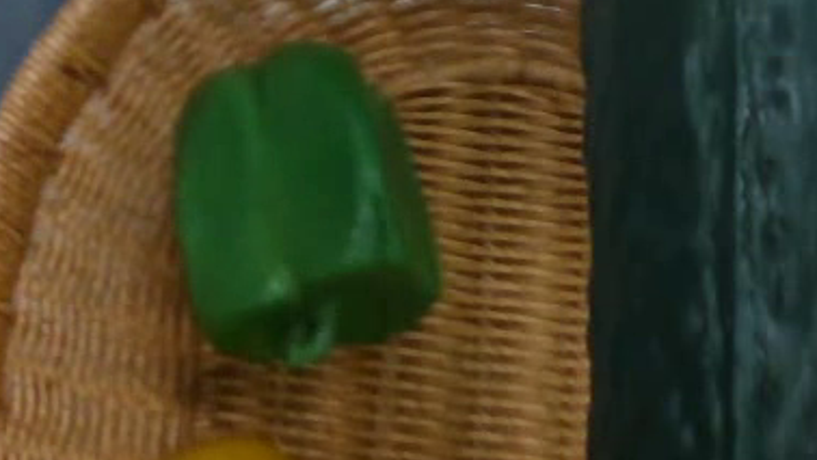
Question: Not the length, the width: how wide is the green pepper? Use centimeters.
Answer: 6.8 centimetres

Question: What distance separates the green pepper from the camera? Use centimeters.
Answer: 34.2 centimetres

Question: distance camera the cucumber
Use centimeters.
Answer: 13.7 centimetres

